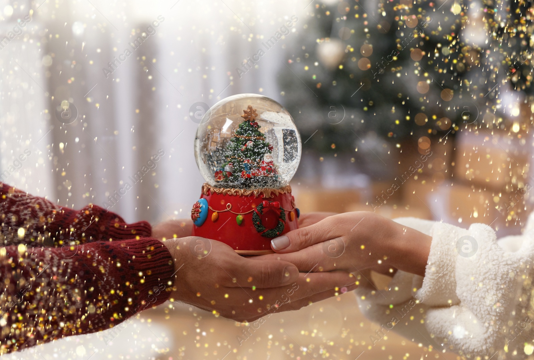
Could you estimate how far the glass dome of snow globe @ column 247, row 144 is from the camera? (in cm) roughly 42.1 centimeters
From where this photo was taken, how far away is the red base of snow globe @ column 244, row 216? (in cm) roughly 42.1 centimeters
Out of the point at column 249, row 159 and the point at column 23, row 293, which one is the farther away? the point at column 249, row 159
Say the depth of the point at column 447, row 276. (in cm) roughly 41.3 centimeters
How far from the camera would you say the point at column 236, row 134 is? (in cm) roughly 42.5 centimeters
how far apart the glass dome of snow globe @ column 247, row 144 and the point at column 23, row 293
(in cm) roughly 21.7 centimeters
